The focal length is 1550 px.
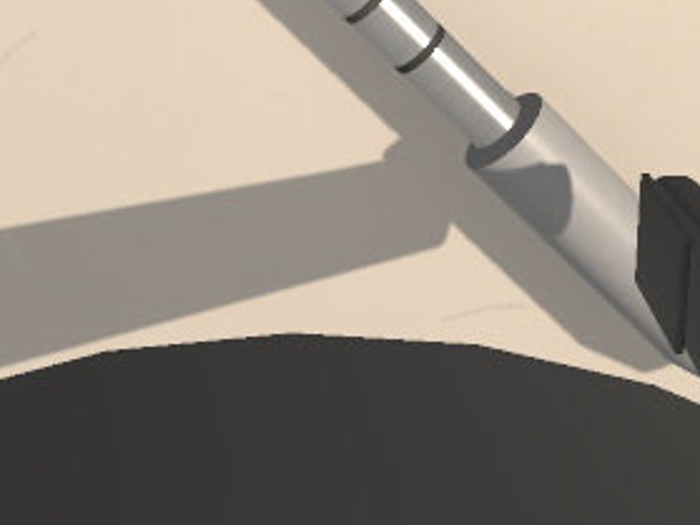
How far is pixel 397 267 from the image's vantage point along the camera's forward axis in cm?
17.6

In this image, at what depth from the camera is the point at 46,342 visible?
0.183 meters

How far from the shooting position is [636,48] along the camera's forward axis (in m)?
0.161

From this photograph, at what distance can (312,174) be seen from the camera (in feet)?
0.559

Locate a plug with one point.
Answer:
(498,124)
